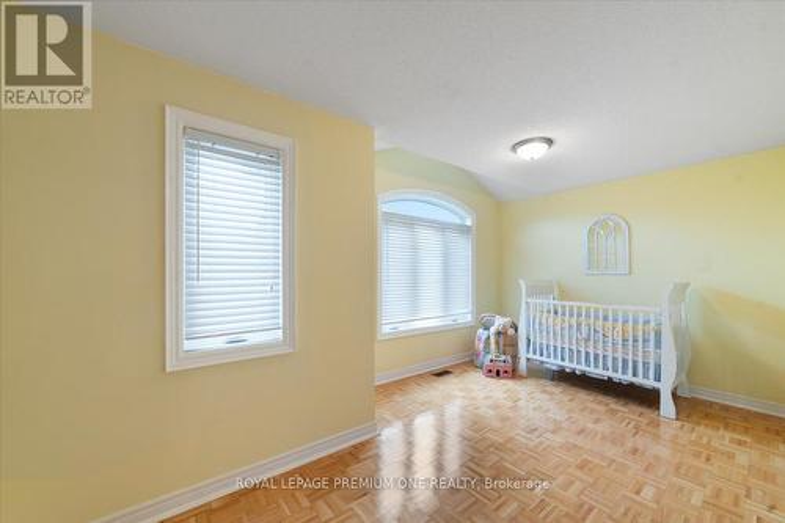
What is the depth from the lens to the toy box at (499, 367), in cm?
361.5
